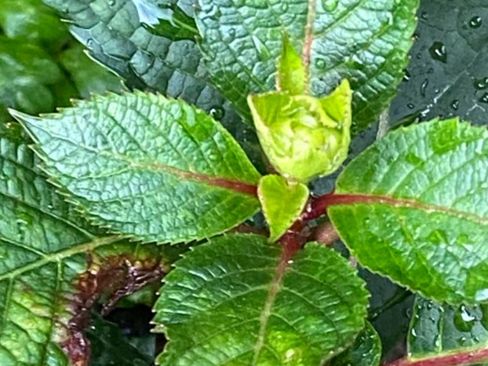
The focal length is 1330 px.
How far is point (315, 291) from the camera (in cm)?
31.3
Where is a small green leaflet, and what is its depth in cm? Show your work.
Position in the image: (148, 166)
Opposite edges: (16, 116), (256, 201)
Size in the image = √((256 − 16)² + (201 − 116)²) = 255 px
Physical size ≈ 6.0 cm
Depth = focal length × physical size / size in the image = 1330 × 6.0 / 255 = 31.3 cm
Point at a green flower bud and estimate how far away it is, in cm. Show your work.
Position in the image: (301, 124)
Opposite edges: (284, 41), (320, 174)
Size in the image = √((320 − 284)² + (174 − 41)²) = 138 px
Physical size ≈ 3.1 cm
Depth = focal length × physical size / size in the image = 1330 × 3.1 / 138 = 29.9 cm
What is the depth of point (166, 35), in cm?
37.5
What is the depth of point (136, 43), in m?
0.375
